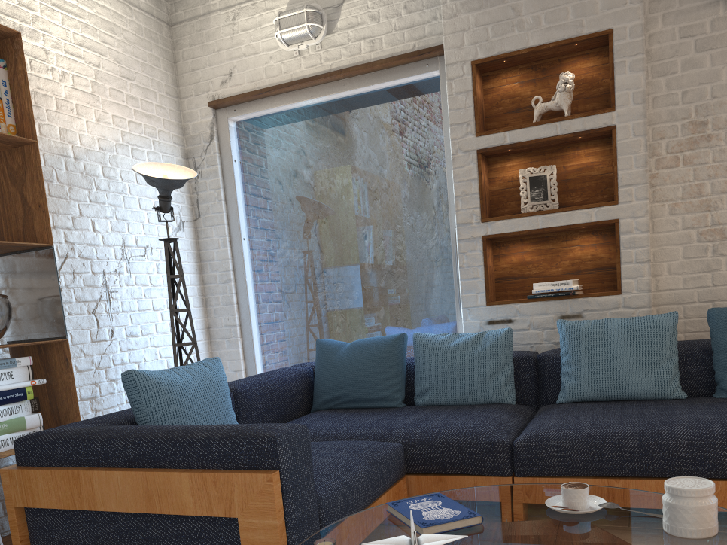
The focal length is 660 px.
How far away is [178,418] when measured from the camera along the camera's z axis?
233cm

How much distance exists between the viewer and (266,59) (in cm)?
431

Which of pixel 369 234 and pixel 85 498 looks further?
pixel 369 234

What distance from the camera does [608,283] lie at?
351 cm

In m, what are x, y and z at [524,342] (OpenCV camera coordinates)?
(0.86, 0.37, 3.50)

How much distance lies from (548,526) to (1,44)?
288 centimetres

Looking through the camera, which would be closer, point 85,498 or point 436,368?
point 85,498

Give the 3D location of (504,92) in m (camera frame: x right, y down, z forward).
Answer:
(0.75, -0.94, 3.75)

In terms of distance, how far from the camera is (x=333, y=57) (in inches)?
163

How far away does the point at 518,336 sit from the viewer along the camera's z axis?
3514 mm

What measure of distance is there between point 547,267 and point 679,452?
61.0 inches

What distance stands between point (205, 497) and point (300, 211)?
2748mm

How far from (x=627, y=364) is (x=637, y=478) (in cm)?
68

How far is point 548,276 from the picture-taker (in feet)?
11.9

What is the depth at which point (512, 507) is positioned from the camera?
1.59m

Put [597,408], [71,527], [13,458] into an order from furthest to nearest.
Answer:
[13,458], [597,408], [71,527]

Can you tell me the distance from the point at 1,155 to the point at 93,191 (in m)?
0.76

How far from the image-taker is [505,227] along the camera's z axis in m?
3.56

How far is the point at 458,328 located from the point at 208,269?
174 centimetres

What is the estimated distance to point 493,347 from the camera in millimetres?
3182

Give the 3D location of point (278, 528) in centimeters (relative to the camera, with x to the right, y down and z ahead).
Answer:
(-23, 68, 167)

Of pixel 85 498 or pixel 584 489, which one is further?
pixel 85 498

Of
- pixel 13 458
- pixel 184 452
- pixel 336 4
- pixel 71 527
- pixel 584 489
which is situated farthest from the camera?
pixel 336 4
